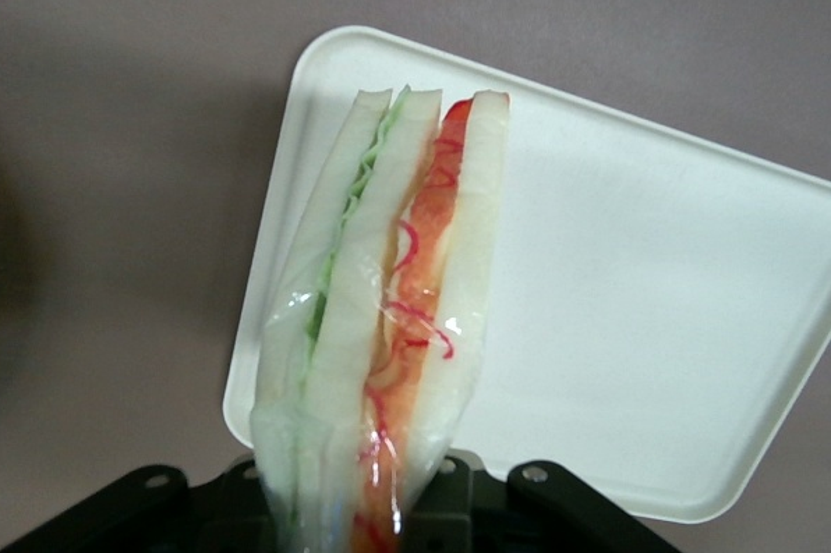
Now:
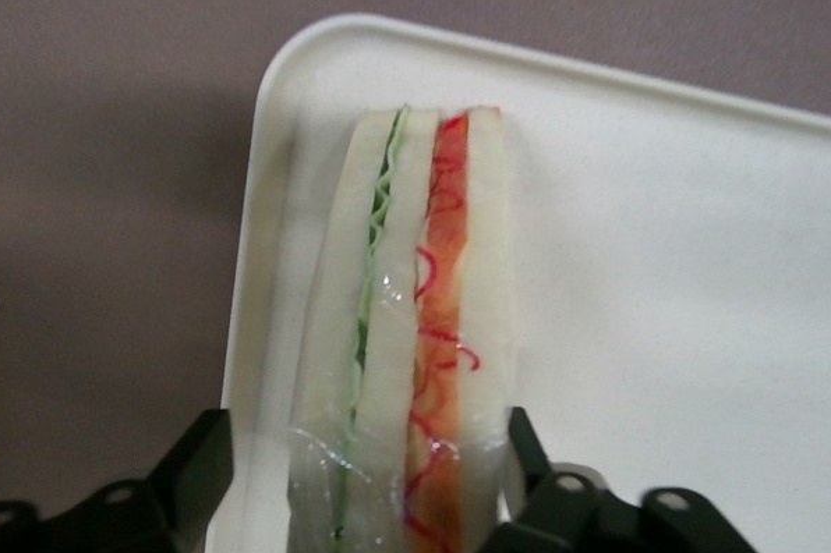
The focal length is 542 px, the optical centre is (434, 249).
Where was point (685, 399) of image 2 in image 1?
[545, 281]
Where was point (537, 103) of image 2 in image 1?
[468, 92]
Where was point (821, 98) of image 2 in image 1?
[629, 104]
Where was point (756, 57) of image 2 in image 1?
[595, 77]
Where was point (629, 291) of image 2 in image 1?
[516, 212]
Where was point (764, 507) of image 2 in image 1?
[586, 350]
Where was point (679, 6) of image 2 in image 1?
[554, 42]
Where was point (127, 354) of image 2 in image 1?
[181, 239]
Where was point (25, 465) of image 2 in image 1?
[95, 318]
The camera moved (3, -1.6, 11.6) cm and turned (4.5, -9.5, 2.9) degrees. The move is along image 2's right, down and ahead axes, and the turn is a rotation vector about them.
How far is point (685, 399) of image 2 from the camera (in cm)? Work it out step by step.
In image 1: (545, 281)
Lens distortion: small
With the camera's turn undone = (545, 281) rotated by (-4.5, 9.5, -2.9) degrees = (647, 318)
Parallax in y = 318 - 399 = -81 px
Pixels from centre = 318 - 249 = 69 px
Depth = (focal length · move down - pixels from centre · move ahead) / parallax = (542 · (-1.6) - 69 · 11.6) / (-81) = (-867.2 - 800.4) / (-81) = -1667.6 / (-81) = 20.6 cm
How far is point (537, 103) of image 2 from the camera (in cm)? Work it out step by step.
In image 1: (468, 92)
Lens distortion: small
With the camera's turn undone = (468, 92) rotated by (-4.5, 9.5, -2.9) degrees = (551, 130)
Parallax in y = 130 - 103 = 27 px
Pixels from centre = 130 - 249 = -119 px
Depth = (focal length · move down - pixels from centre · move ahead) / parallax = (542 · (-1.6) - (-119) · 11.6) / 27 = (-867.2 - (-1380.4)) / 27 = 513.2 / 27 = 19.0 cm
